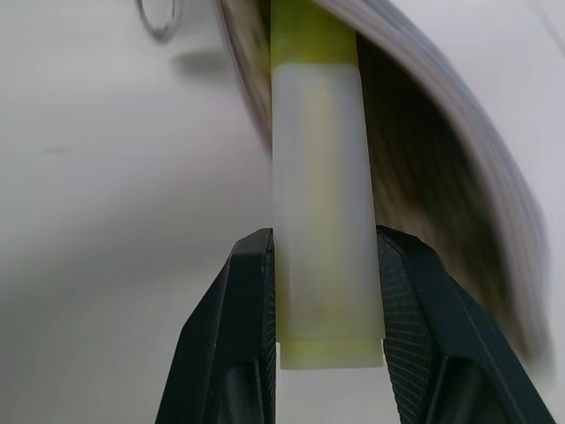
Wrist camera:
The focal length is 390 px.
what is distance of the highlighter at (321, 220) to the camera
Around 8.6 cm.

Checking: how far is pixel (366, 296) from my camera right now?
Around 8.2 cm.

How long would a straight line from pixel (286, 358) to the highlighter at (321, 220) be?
Around 3.0 cm.

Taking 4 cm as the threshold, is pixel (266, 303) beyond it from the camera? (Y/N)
Y.

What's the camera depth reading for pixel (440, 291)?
Around 6.6 cm.

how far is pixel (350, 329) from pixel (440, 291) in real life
Around 2.2 cm.

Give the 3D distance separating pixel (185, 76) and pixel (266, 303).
Around 13.3 cm.

